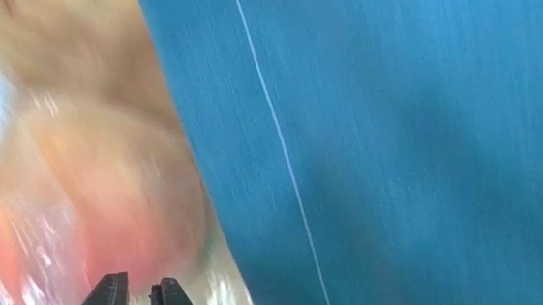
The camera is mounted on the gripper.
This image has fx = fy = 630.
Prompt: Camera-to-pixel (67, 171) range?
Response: Estimated at 227 mm.

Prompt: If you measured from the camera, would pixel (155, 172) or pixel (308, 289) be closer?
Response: Pixel (308, 289), it seems.

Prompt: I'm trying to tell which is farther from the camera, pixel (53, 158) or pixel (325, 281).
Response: My answer is pixel (53, 158).

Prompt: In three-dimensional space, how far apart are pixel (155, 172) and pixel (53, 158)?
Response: I'd say 42 mm.

